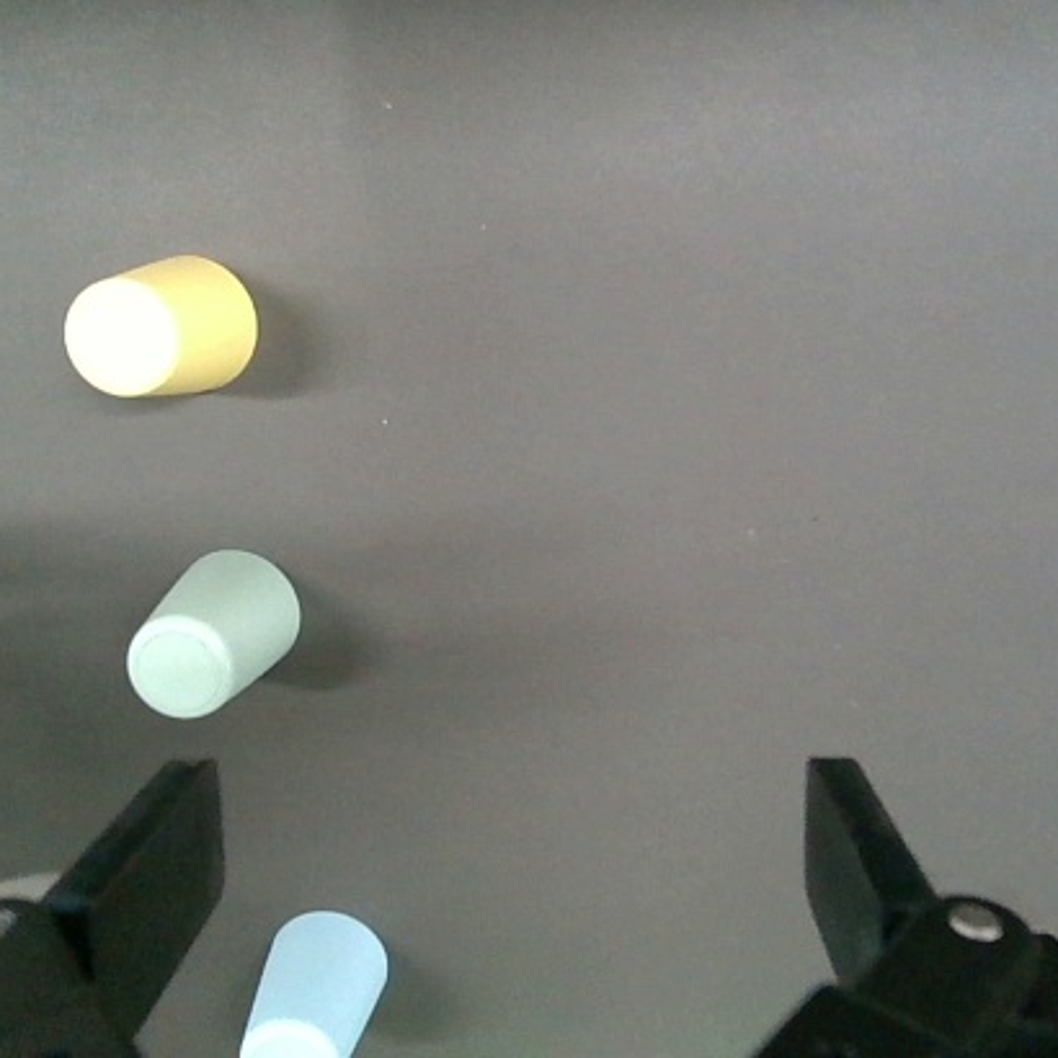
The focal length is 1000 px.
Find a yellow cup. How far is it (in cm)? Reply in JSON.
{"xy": [166, 329], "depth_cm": 47.6}
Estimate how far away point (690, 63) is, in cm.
52.1
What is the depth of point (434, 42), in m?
0.52
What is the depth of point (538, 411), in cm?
56.1
